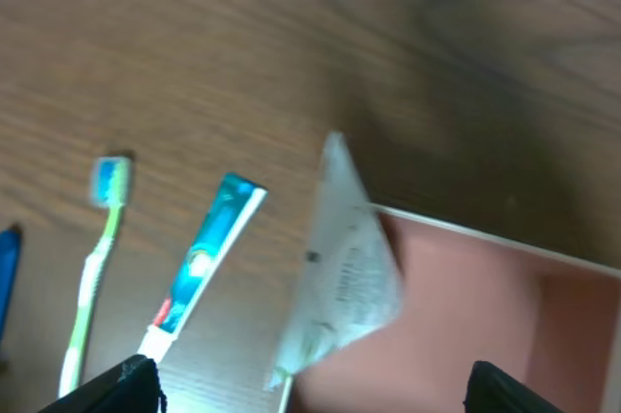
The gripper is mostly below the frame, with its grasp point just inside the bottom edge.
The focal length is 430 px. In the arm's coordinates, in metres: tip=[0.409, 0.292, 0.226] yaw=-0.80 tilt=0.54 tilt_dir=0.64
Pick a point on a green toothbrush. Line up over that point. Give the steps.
Green toothbrush: pixel (112, 173)
Going straight down, the gripper lands at: (285, 316)
Error right in the picture ≈ -0.127 m
Error up in the picture ≈ 0.104 m
Picture right, in the arm's axes = (cos(yaw), sin(yaw)) = (cos(-0.80), sin(-0.80)) = (0.697, -0.717)
Picture up, in the arm's axes = (-sin(yaw), cos(yaw)) = (0.717, 0.697)
Move = error right × picture right + error up × picture up = -0.127 × (0.697, -0.717) + 0.104 × (0.717, 0.697) = (-0.014, 0.164) m
Target = tip + move = (0.409, 0.292) + (-0.014, 0.164) = (0.395, 0.456) m
Length of the move = √((-0.014)² + 0.164²) = 0.165 m
Lined up to begin with (within 0.02 m)? 0.165 ≥ 0.02, so no
